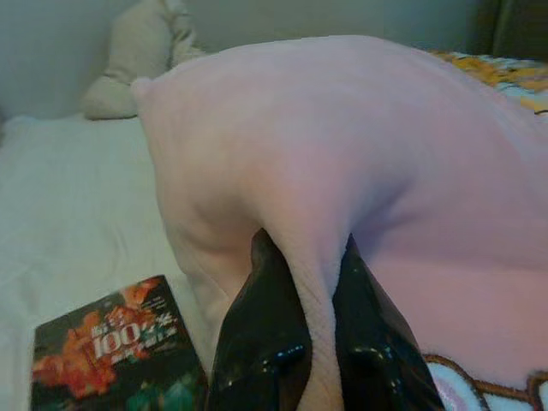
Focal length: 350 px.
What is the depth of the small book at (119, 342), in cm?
37.9
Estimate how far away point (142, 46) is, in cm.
103.8
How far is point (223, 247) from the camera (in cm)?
11.5
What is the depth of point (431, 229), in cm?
12.0
